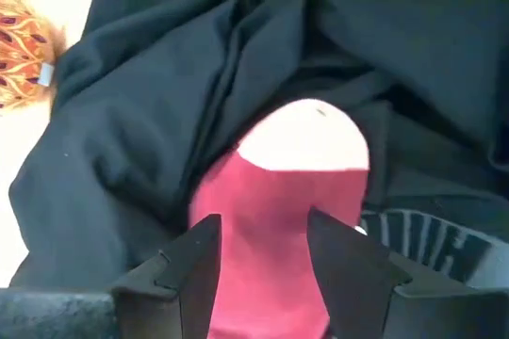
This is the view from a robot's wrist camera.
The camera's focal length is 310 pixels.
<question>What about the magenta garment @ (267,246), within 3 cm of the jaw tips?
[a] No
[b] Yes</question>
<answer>b</answer>
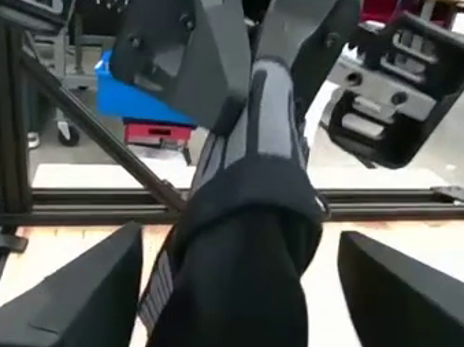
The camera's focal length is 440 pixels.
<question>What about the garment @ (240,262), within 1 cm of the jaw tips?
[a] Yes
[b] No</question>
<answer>b</answer>
